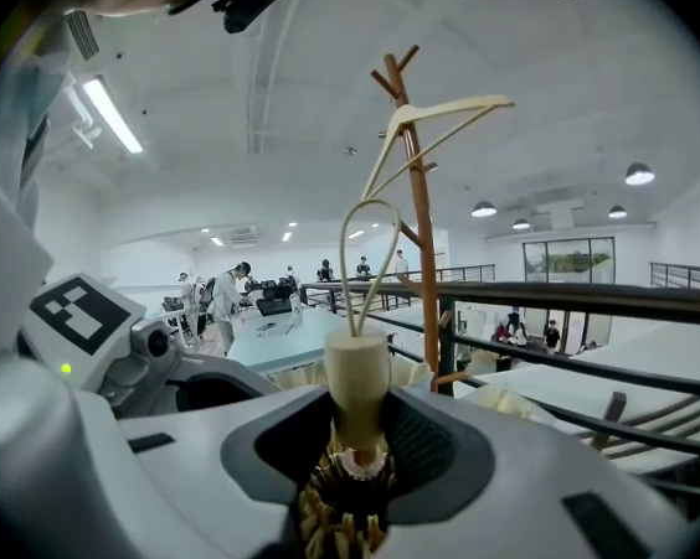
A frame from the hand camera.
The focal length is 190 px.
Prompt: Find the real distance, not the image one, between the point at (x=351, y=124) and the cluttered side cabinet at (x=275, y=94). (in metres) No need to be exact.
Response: Not visible

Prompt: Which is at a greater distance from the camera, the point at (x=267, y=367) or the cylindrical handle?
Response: The point at (x=267, y=367)

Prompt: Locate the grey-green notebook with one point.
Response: Not in view

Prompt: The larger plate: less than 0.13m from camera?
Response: No larger plate in view

